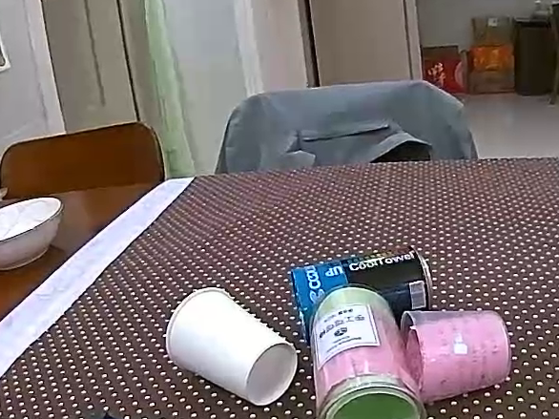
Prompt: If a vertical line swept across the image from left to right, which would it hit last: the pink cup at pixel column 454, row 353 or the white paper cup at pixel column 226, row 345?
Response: the pink cup

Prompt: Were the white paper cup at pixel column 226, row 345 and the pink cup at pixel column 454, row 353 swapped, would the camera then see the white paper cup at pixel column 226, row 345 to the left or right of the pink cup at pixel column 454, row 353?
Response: right

